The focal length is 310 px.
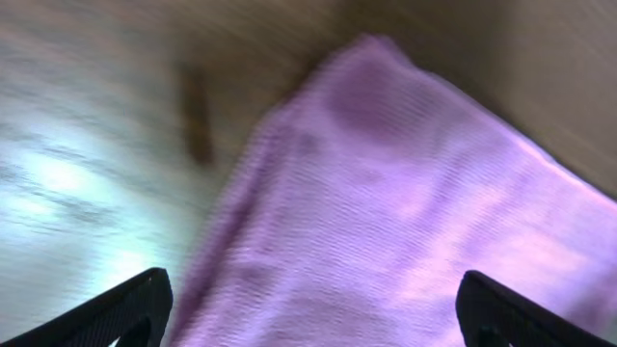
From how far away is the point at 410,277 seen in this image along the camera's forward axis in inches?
7.19

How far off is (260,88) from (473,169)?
0.121 metres

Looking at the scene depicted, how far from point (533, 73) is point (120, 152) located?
19.7 cm

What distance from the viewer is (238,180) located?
5.21 inches

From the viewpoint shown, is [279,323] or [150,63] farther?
[279,323]

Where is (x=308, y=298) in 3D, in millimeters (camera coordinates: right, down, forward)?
(-1, 66, 166)

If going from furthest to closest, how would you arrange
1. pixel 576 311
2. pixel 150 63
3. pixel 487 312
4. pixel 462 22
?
pixel 576 311 → pixel 462 22 → pixel 150 63 → pixel 487 312

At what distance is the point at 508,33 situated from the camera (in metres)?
0.149

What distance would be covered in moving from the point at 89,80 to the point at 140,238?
6.3 centimetres

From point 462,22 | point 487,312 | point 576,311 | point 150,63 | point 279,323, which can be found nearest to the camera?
point 487,312

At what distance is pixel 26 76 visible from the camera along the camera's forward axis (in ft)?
0.325

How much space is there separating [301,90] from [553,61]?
0.455ft

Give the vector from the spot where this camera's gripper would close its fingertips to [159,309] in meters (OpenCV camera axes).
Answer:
(-0.043, 0.005, -0.006)

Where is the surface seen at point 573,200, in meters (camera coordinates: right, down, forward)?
(0.175, 0.018, 0.207)

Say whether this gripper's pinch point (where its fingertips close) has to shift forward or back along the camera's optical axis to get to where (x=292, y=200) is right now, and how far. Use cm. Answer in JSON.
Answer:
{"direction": "forward", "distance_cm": 4.8}

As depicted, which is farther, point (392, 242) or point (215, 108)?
point (392, 242)

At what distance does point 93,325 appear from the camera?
63 millimetres

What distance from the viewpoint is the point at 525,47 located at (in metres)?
0.154

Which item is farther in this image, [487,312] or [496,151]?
[496,151]

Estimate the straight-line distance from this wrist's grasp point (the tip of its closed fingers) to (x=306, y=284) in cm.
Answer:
7.2

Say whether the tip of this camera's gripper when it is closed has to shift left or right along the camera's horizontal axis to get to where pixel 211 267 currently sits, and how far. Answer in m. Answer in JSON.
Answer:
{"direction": "left", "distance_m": 0.044}

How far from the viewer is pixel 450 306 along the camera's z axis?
8.00 inches

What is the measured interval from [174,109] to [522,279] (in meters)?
0.246

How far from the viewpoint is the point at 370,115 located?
14.1 cm

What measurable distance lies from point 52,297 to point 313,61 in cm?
14.2

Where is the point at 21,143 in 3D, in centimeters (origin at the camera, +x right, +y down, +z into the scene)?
(-9.8, -1.1, 10.5)

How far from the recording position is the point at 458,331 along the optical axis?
0.215 meters
